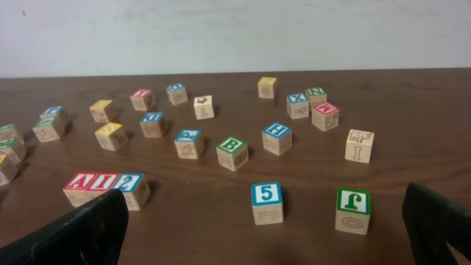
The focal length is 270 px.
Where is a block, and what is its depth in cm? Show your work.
Pixel: (352, 216)
Edge pixels: (351, 232), (355, 189)
Apparent span = √((355 − 351)² + (232 − 189)²) = 43 px
True span ≈ 4.1 cm
Distance from the camera = focal length × true span ÷ apparent span = 270 × 4.1 ÷ 43 = 25.7 cm
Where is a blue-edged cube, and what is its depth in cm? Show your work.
Pixel: (278, 131)
Edge pixels: (276, 122), (276, 154)
Apparent span = 154 − 122 = 32 px
True span ≈ 4.4 cm
Distance from the camera = focal length × true span ÷ apparent span = 270 × 4.4 ÷ 32 = 37.1 cm
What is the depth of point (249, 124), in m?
0.45
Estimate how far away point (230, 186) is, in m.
0.33
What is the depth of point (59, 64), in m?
0.71
